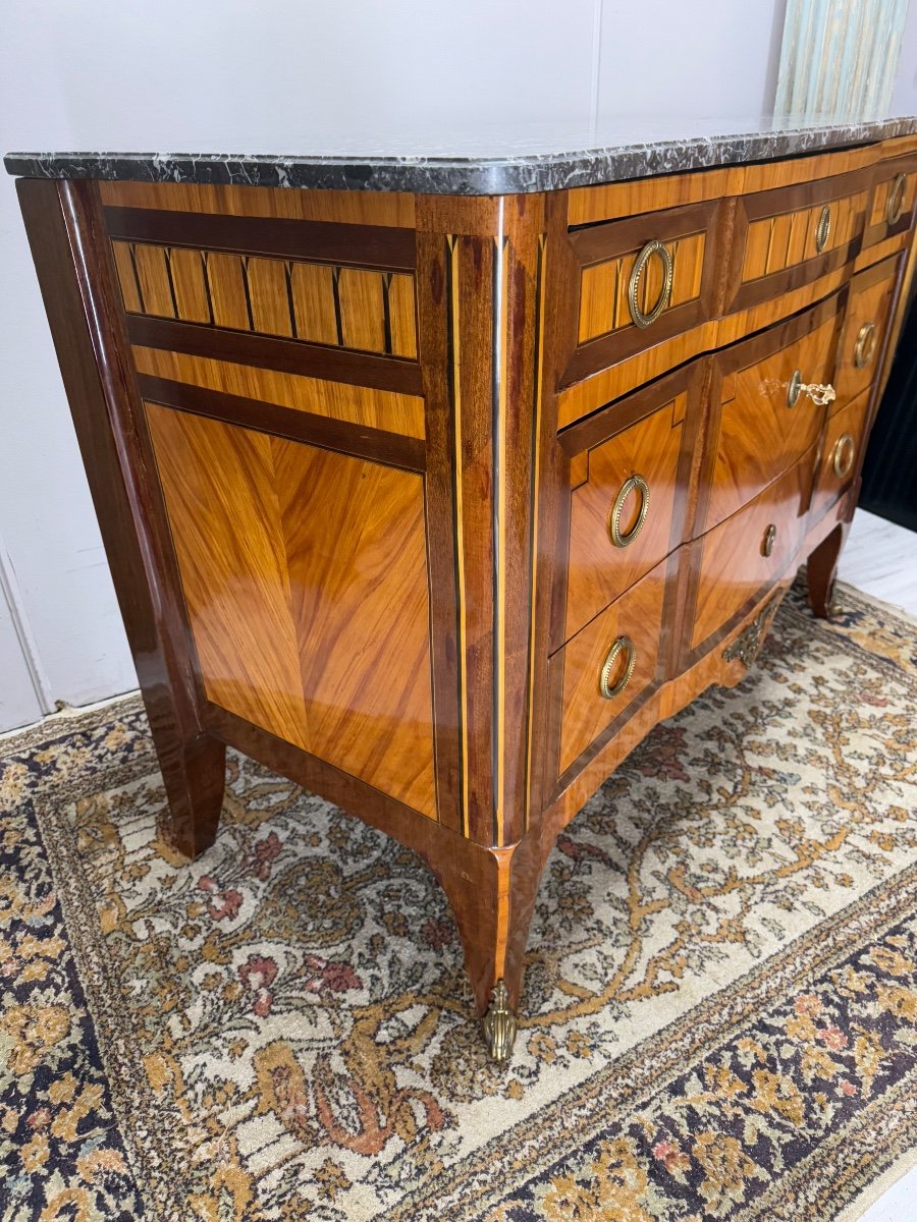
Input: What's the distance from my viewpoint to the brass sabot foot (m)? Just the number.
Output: 1.197
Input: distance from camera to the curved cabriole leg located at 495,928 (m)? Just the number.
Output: 1.138
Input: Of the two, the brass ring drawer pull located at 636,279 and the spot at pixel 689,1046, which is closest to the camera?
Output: brass ring drawer pull located at 636,279
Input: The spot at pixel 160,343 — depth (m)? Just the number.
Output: 1.148
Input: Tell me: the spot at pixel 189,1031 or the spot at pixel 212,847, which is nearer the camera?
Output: spot at pixel 189,1031
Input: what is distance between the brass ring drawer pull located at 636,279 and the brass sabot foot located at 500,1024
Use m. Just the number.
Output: 0.734
